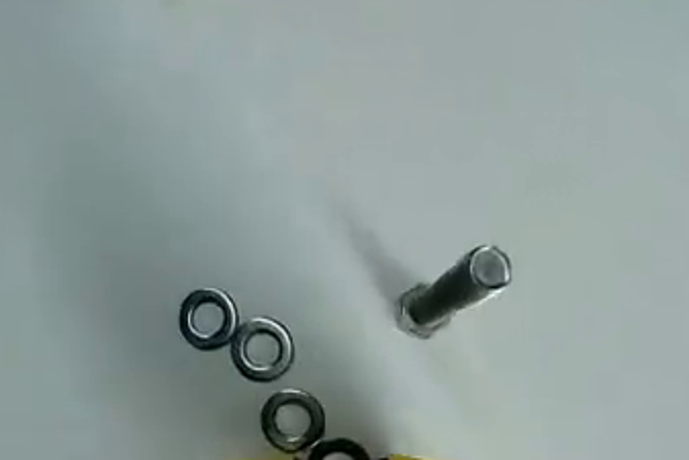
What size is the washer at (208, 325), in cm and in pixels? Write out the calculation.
Real size ~ 1.9 cm
Endpoints: (208, 289), (208, 350)
Size in the image = 350 - 289 = 61 px
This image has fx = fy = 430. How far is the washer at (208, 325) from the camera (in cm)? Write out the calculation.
Depth = focal length * real size / size in the image = 430 * 1.9 / 61 = 13.4 cm
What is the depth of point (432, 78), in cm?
15.2
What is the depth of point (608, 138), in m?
0.15
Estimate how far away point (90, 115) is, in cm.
15.1
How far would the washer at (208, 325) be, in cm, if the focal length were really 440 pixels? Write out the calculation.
Depth = focal length * real size / size in the image = 440 * 1.9 / 61 = 13.7 cm
